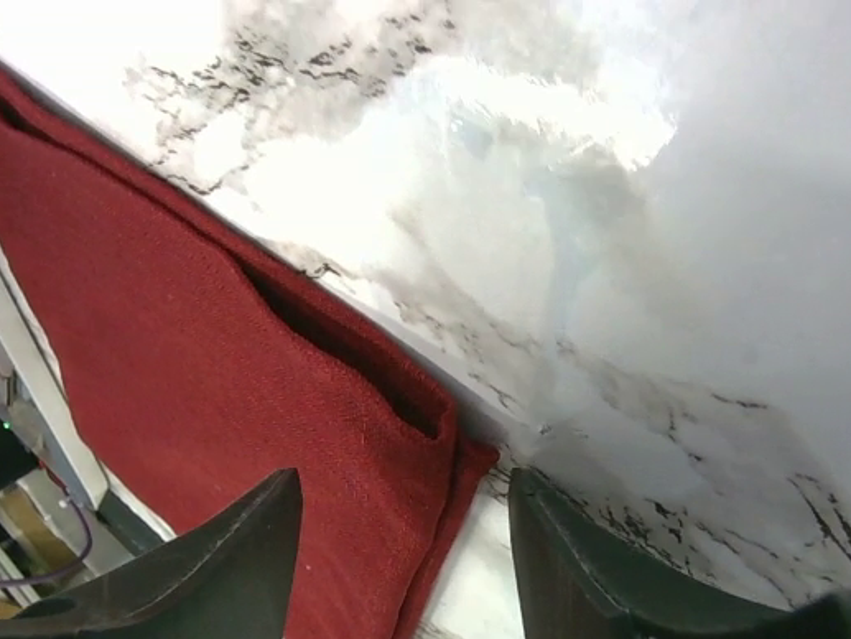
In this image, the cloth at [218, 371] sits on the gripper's left.
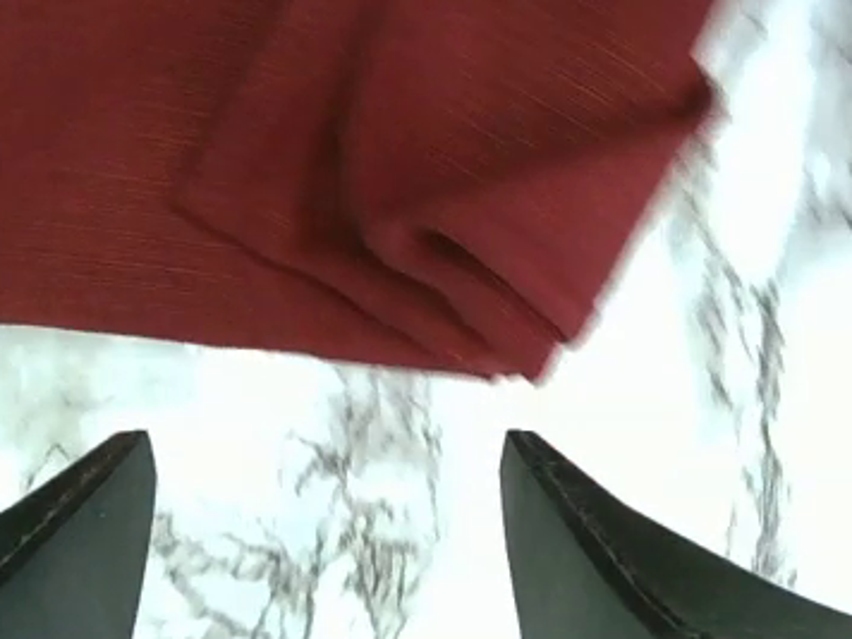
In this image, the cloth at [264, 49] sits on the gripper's left.
